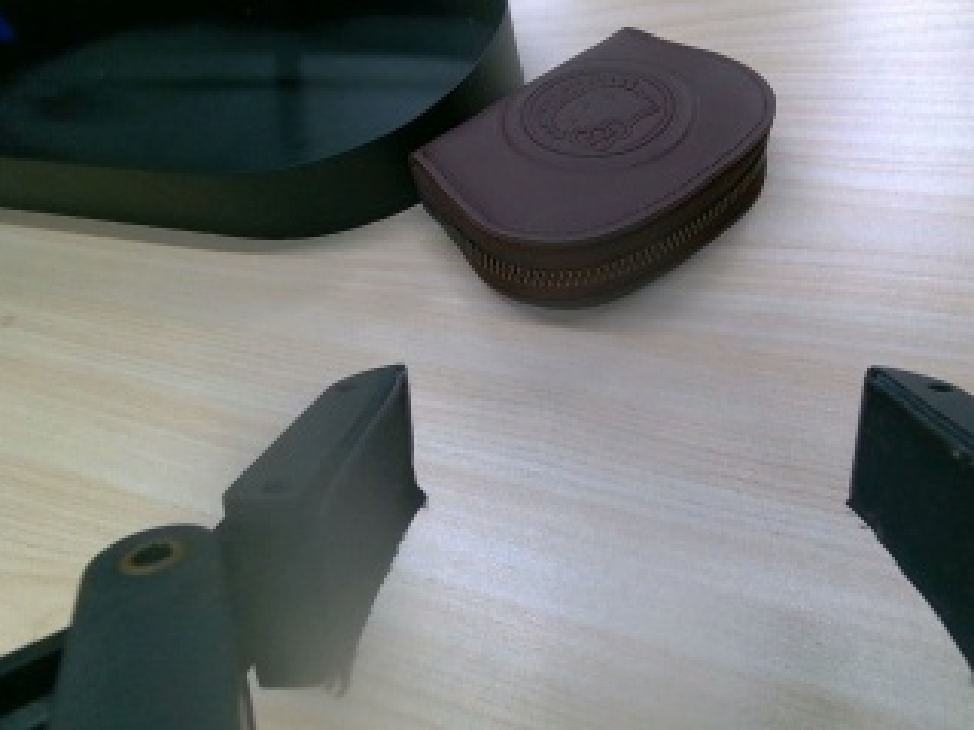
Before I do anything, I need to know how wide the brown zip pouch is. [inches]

4

